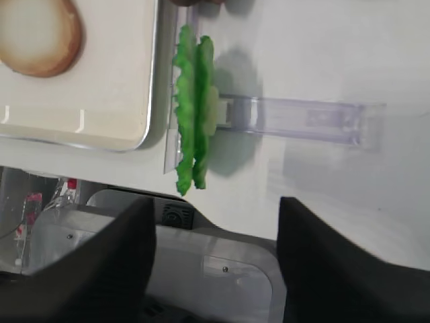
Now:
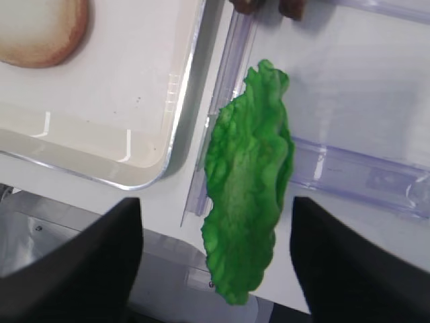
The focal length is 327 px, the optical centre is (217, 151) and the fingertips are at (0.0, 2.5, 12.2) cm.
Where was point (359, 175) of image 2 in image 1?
[298, 117]
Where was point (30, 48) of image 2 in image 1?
[42, 61]
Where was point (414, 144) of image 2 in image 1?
[337, 85]
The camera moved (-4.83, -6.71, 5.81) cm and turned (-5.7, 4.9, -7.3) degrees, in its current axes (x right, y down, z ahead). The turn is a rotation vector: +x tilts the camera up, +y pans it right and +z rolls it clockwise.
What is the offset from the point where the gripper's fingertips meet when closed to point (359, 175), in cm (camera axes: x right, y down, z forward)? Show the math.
In image 1: (298, 117)
Lens distortion: small
Without the rotation = (298, 117) rotated by (5.7, -4.9, 7.3) degrees = (276, 93)
Disparity in x = 276 - 359 = -83 px
Pixels from centre = 276 - 217 = 59 px
Depth = (focal length · move right - pixels from centre · move ahead) / disparity = (327 · (-4.83) - 59 · 5.81) / (-83) = (-1579.41 - 342.79) / (-83) = -1922.2 / (-83) = 23.2 cm
Right of the camera = (x - centre x) · depth / focal length = (359 - 217) · 23.2 / 327 = 10.1 cm
Down from the camera = (y - centre y) · depth / focal length = (175 - 151) · 23.2 / 327 = 1.7 cm
From the fingertips = (right, down, depth) - fingertips = (10.1, 1.7, 23.2) - (0.0, 2.5, 12.2) = (10.1, -0.8, 11.0) cm
Between the fingers? no
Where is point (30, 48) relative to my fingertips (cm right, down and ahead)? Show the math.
In image 1: (42, 61)
Lens distortion: small
Without the rotation = (42, 61) rotated by (5.7, -4.9, 7.3) degrees = (13, -6)
Disparity in y = -6 - 48 = -54 px
Pixels from centre = -6 - 151 = -157 px
Depth = (focal length · move down - pixels from centre · move ahead) / disparity = (327 · (-6.71) - (-157) · 5.81) / (-54) = (-2194.17 - (-912.17)) / (-54) = -1282 / (-54) = 23.7 cm
Right of the camera ≈ -13.4 cm
Down from the camera ≈ -7.3 cm
From the fingertips = (right, down, depth) - fingertips = (-13.4, -7.3, 23.7) - (0.0, 2.5, 12.2) = (-13.4, -9.8, 11.5) cm
Between the fingers? no
